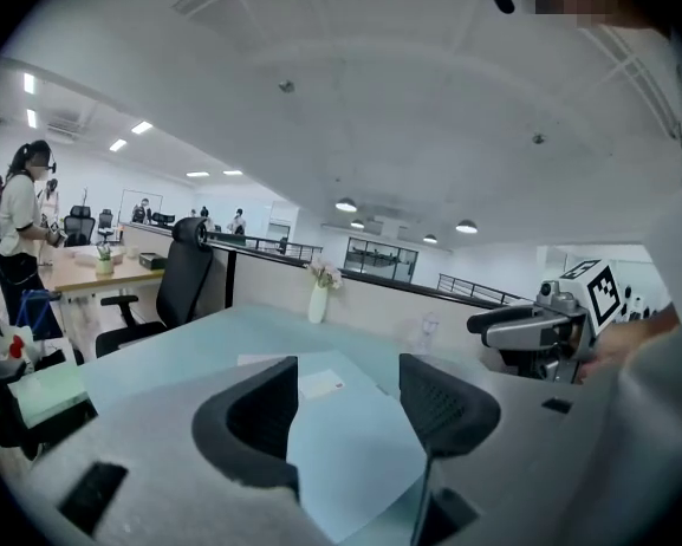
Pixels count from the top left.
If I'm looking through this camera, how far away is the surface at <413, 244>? 7.21 meters
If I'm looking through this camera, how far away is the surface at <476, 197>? 3.74 meters
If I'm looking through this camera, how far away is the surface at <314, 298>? 0.80 meters
